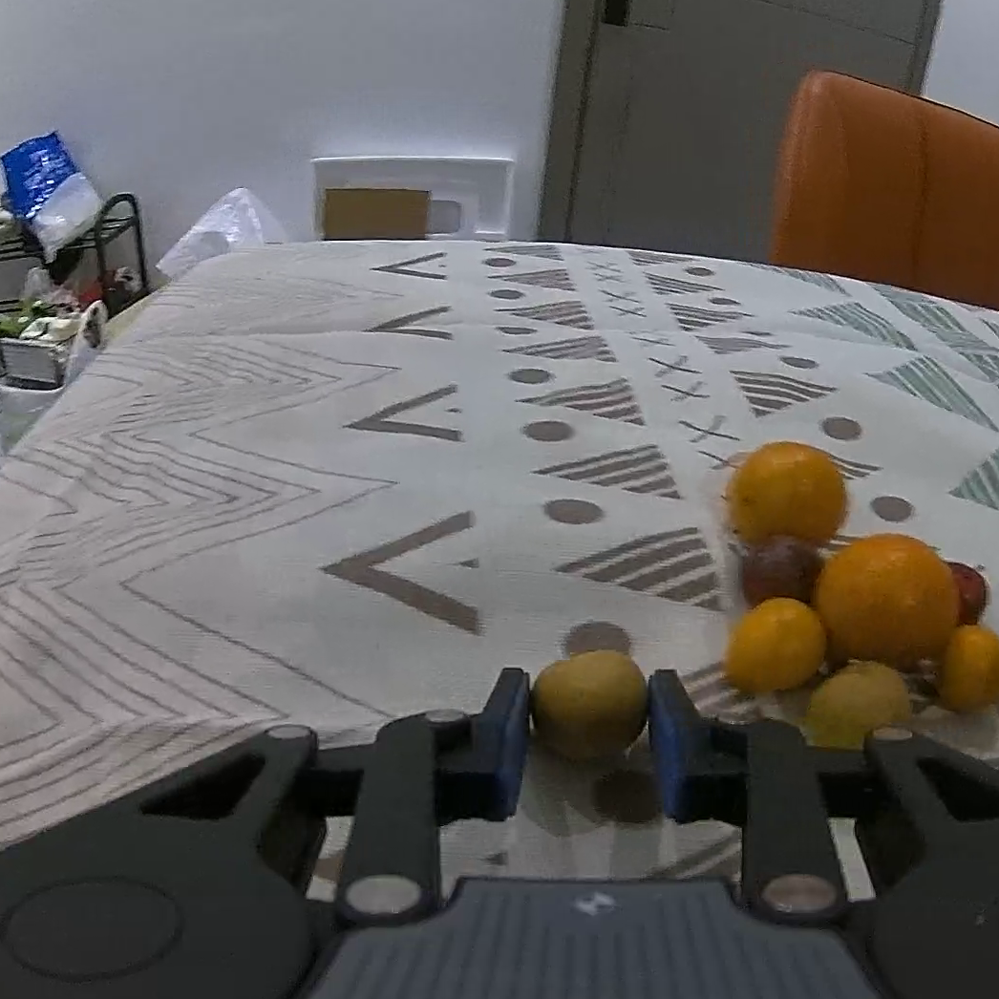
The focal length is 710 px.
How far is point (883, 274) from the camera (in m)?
0.717
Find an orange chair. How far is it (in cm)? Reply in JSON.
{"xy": [926, 187], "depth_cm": 70.4}
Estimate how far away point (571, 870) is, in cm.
13.9
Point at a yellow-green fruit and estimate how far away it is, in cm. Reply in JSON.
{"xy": [589, 703], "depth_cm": 13.5}
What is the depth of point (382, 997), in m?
0.045
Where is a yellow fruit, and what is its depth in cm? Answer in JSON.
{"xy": [857, 703], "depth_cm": 16.1}
